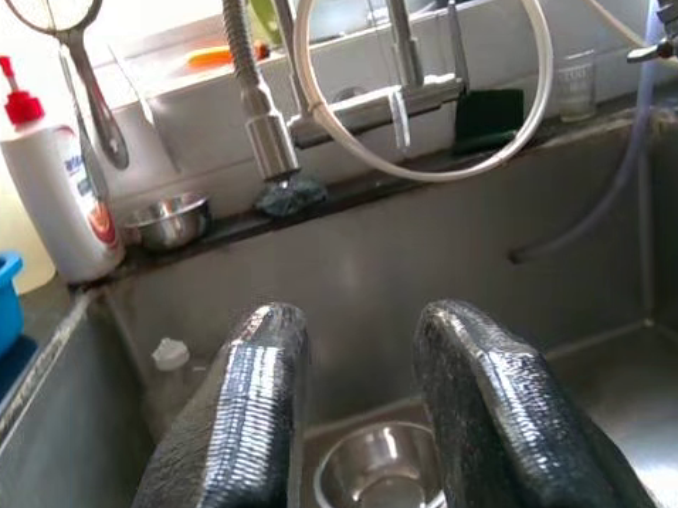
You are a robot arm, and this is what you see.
camera range to point <217, 173> - 21.4 inches
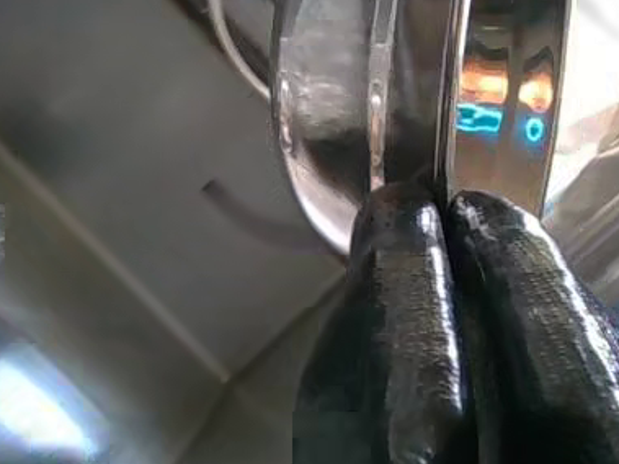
camera range to point <316, 174> - 5.2 inches
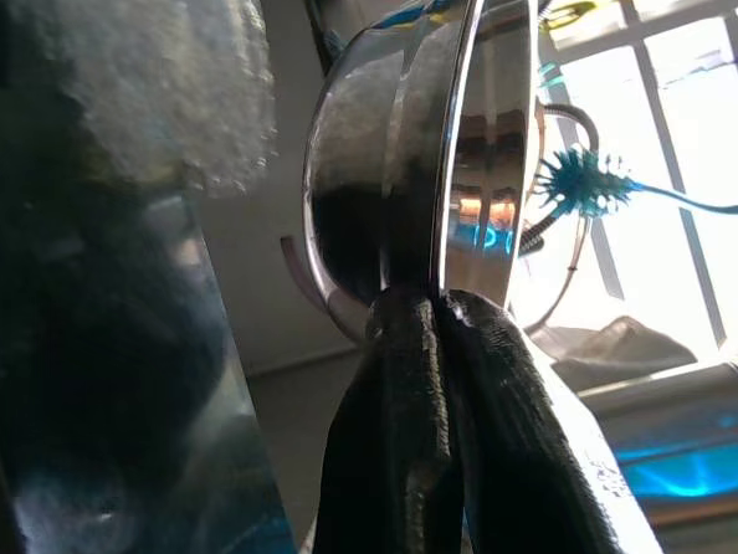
camera range to point <727, 63> - 22.5 inches
